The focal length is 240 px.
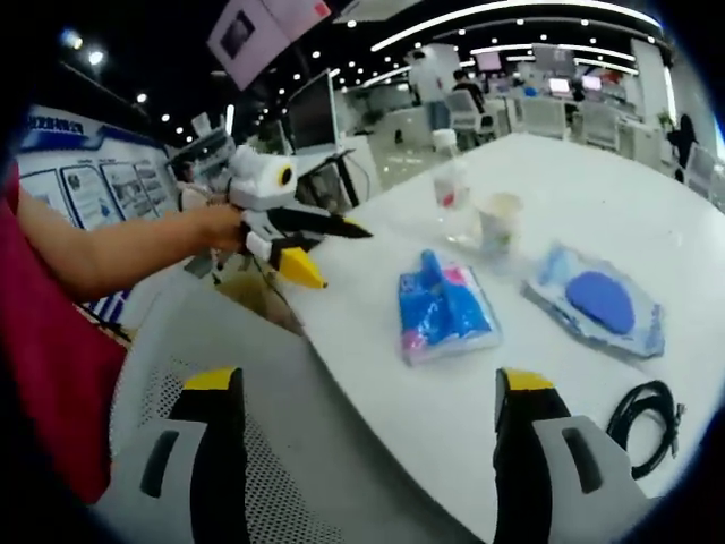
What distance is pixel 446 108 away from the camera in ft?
8.712

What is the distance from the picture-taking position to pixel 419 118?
3625mm

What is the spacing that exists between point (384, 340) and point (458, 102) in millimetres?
3061

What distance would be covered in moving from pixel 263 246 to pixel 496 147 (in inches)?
35.14

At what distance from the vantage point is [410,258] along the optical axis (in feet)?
1.234

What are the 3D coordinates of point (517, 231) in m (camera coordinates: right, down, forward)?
(0.197, -0.047, 0.270)

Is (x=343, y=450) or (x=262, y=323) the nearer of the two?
(x=343, y=450)

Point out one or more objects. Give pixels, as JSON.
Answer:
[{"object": "grey mesh chair seat", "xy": [283, 431]}]

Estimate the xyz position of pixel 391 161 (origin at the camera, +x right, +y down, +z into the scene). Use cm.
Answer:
(41.0, -180.8, 379.9)

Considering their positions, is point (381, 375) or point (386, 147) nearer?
point (381, 375)

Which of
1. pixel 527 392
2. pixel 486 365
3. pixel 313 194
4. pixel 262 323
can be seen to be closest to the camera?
pixel 527 392

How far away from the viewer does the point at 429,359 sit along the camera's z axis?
22.8 centimetres

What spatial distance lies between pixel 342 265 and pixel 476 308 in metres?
0.245

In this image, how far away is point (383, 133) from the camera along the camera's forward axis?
4690 mm

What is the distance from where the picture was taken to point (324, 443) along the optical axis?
17.5 centimetres

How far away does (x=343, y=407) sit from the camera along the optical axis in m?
0.226

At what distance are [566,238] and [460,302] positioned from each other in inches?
9.56

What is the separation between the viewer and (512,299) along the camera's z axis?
25.2 cm
